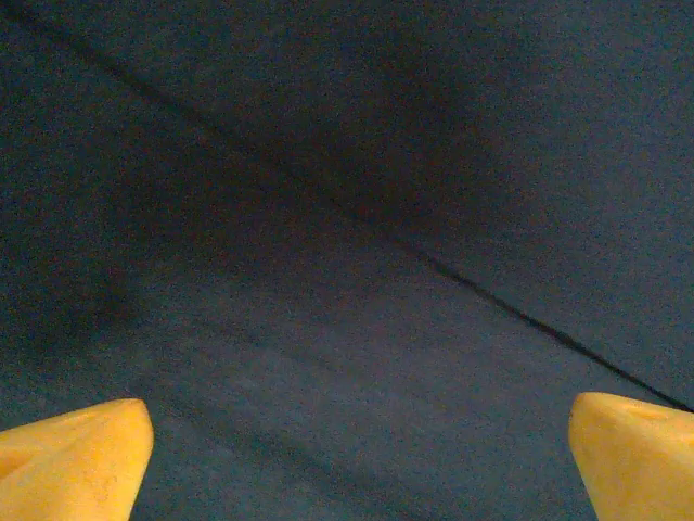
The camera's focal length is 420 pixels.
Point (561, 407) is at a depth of 157 mm.
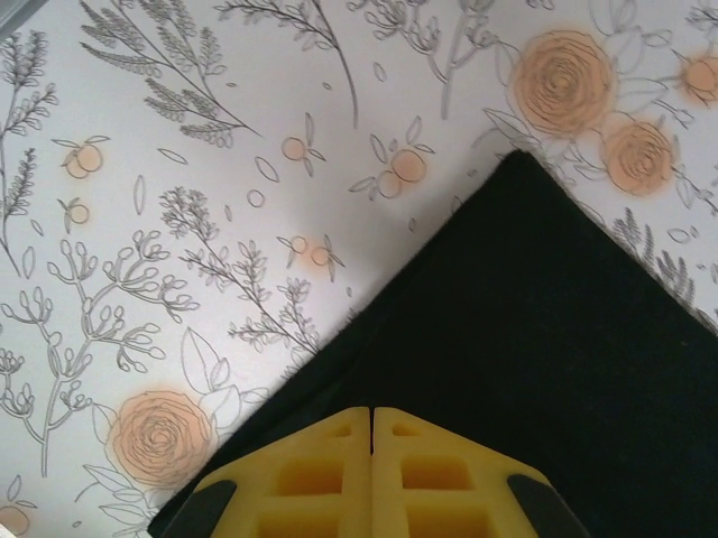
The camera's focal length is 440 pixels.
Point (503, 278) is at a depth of 164 mm.
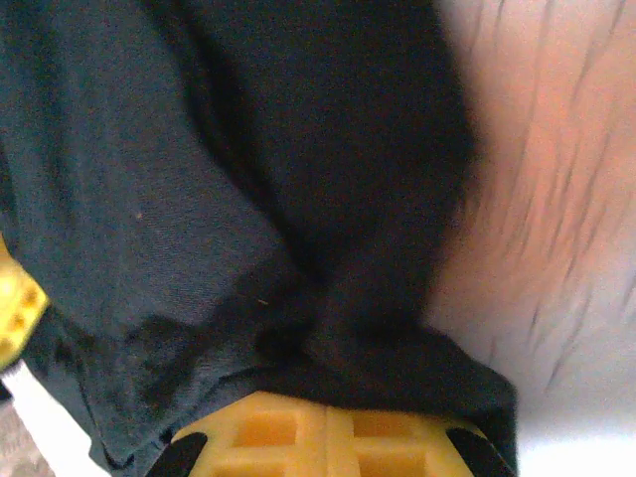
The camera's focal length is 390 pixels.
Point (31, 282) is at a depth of 159 mm.
